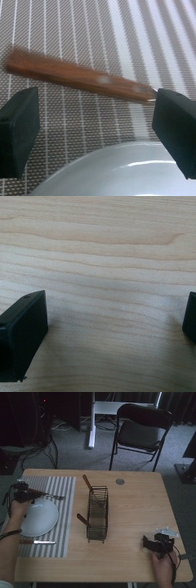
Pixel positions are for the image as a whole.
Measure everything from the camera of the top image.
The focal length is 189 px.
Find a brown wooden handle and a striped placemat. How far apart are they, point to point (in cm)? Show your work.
Brown wooden handle: pixel (78, 78), depth ≈ 14.2 cm
Striped placemat: pixel (26, 34), depth ≈ 15.9 cm
Difference in the image plane ≈ 5.9 cm
Depth difference = 15.9 − 14.2 = 1.7 cm
Straight-line distance = √(difference in the image plane² + depth difference²) = √(5.9² + 1.7²) = 6.1 cm
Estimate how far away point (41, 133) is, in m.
0.127
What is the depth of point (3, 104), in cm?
13.1
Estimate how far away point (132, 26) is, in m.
0.182
